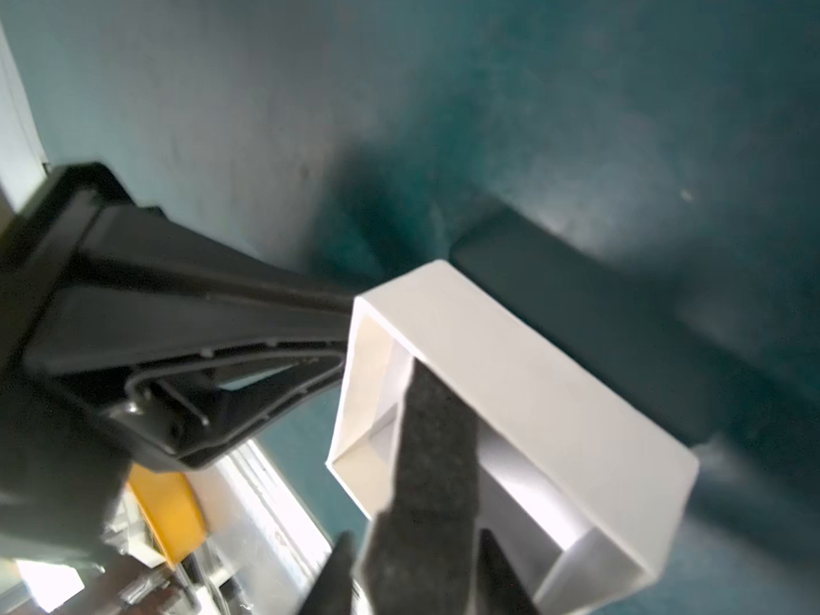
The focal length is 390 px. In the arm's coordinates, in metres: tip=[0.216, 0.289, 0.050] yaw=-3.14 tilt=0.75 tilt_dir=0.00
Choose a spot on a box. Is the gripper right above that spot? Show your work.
Box: pixel (534, 379)
Going straight down, the gripper lands at: (489, 472)
Offset right in the image ≈ 0.013 m
Offset up in the image ≈ 0.042 m
Image right, in the arm's axes = (cos(yaw), sin(yaw)) = (cos(-3.14), sin(-3.14)) = (-1.000, -0.002)
Image up, in the arm's axes = (-sin(yaw), cos(yaw)) = (0.002, -1.000)
Move = offset right * image right + offset up * image up = 0.013 * (-1.000, -0.002) + 0.042 * (0.002, -1.000) = (-0.013, -0.042) m
New position = tip + move = (0.216, 0.289) + (-0.013, -0.042) = (0.203, 0.247) m
Length of the move = sqrt((-0.013)^2 + (-0.042)^2) = 0.044 m
Lined up (within 0.02 m)? 0.044 >= 0.02, so no
